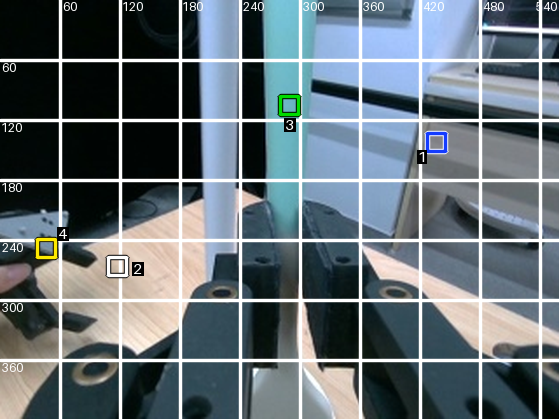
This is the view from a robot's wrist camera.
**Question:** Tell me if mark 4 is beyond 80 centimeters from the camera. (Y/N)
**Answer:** N

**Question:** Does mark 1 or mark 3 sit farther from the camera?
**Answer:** mark 1

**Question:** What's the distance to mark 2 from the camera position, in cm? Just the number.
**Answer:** 54.6

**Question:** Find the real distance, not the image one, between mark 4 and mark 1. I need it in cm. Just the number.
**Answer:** 141.4

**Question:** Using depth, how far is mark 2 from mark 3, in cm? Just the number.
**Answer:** 53.2

